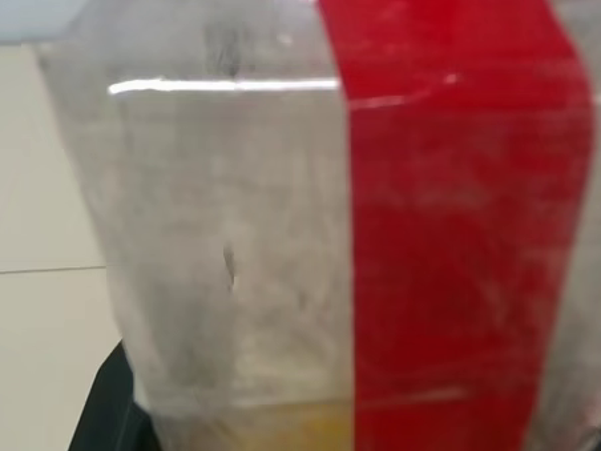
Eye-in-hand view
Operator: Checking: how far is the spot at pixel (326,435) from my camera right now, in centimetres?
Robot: 8.0 cm
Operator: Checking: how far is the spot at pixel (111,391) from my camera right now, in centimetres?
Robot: 6.6 cm
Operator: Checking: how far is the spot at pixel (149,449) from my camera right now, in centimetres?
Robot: 6.4 cm
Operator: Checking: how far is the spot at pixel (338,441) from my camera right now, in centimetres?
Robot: 8.0 cm
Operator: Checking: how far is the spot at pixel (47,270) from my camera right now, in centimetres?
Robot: 23.7 cm
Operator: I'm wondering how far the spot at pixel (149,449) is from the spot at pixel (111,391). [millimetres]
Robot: 9 mm
